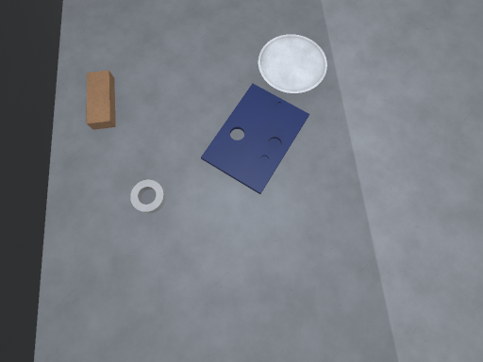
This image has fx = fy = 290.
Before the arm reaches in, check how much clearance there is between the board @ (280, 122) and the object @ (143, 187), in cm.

8.8

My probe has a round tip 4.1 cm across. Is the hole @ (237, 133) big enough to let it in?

No

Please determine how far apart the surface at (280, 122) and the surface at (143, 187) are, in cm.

28.2

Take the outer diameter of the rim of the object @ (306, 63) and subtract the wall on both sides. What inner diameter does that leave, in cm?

13.1

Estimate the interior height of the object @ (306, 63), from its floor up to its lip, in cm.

1.2

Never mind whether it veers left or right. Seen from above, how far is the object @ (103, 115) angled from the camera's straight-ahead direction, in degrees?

9

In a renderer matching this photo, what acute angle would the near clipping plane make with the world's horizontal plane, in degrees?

15

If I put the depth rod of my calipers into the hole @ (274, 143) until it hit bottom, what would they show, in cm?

0.7

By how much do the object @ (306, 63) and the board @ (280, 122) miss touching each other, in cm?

1.1

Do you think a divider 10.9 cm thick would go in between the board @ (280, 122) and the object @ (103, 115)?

Yes

